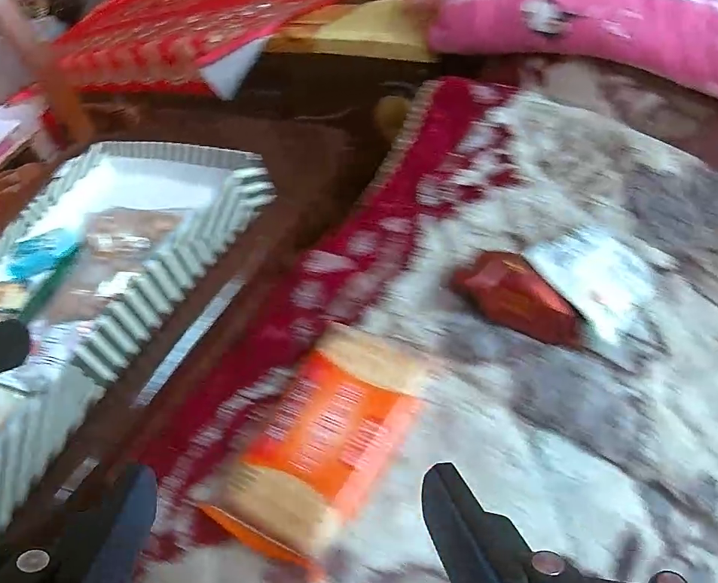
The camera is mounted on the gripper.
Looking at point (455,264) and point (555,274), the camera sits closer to point (555,274).
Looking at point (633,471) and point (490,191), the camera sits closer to point (633,471).
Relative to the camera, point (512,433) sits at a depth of 204 millimeters.
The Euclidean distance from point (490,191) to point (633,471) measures 203 millimeters.
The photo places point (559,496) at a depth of 182 millimeters.
